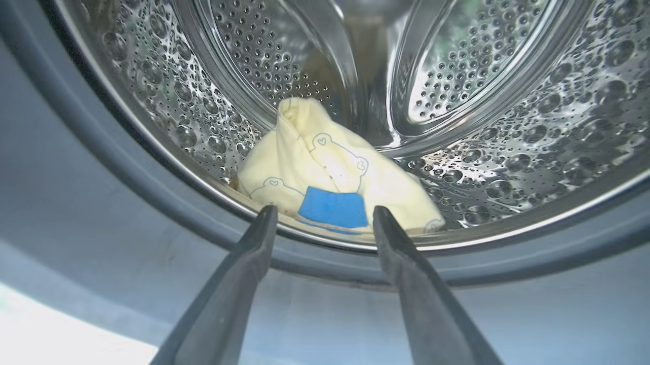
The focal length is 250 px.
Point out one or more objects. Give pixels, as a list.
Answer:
- washing machine drum (512, 126)
- grey gasket (102, 167)

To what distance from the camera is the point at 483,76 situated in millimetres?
345

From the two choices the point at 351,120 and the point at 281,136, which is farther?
the point at 351,120

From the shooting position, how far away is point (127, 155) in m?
0.12

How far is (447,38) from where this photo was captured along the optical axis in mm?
328

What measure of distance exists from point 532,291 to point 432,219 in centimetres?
9.7

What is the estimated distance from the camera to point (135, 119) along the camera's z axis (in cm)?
12.2

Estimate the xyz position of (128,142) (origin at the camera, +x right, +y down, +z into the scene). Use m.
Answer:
(-0.098, -0.017, 0.120)

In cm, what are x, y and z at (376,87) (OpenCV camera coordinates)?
(7.6, -13.1, 36.8)

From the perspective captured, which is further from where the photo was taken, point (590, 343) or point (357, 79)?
point (357, 79)

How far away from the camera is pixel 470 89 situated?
356 millimetres

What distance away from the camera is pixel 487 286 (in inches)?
5.68

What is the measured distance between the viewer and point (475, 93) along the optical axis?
35.6 cm

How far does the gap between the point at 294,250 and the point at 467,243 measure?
0.12 metres

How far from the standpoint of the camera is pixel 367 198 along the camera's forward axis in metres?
0.24

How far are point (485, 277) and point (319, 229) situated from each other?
111mm

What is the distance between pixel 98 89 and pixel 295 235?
13.2 cm
